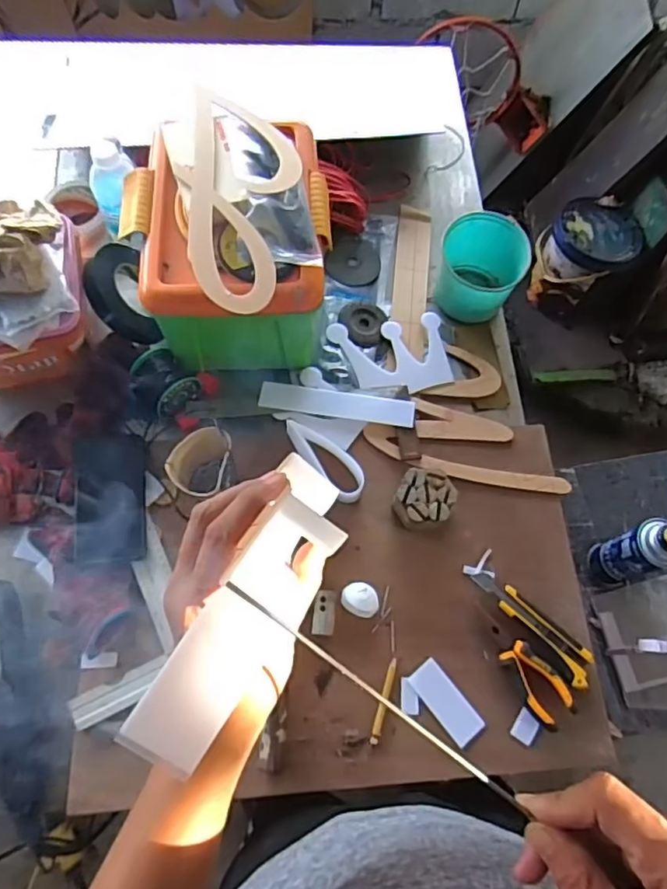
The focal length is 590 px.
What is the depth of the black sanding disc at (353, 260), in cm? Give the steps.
Edge pixels: (324, 260), (380, 260)
Physical size parallel to the image plane ≈ 8.7 cm
Apparent size = 380 - 324 = 56 px
Distance = focal length × physical size / apparent size = 590 × 8.7 / 56 = 91.7 cm
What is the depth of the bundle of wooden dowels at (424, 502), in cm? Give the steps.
Edge pixels: (393, 497), (457, 497)
Physical size parallel to the image plane ≈ 8.0 cm
Apparent size = 457 - 393 = 64 px
Distance = focal length × physical size / apparent size = 590 × 8.0 / 64 = 73.8 cm
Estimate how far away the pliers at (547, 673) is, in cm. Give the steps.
Edge pixels: (512, 644), (575, 710)
Physical size parallel to the image plane ≈ 10.5 cm
Apparent size = √((575 - 512)² + (710 - 644)²) = 91 px
Distance = focal length × physical size / apparent size = 590 × 10.5 / 91 = 68.1 cm
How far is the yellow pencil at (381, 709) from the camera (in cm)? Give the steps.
Edge pixels: (395, 657), (372, 746)
Physical size parallel to the image plane ≈ 10.5 cm
Apparent size = √((395 - 372)² + (746 - 657)²) = 92 px
Distance = focal length × physical size / apparent size = 590 × 10.5 / 92 = 67.3 cm
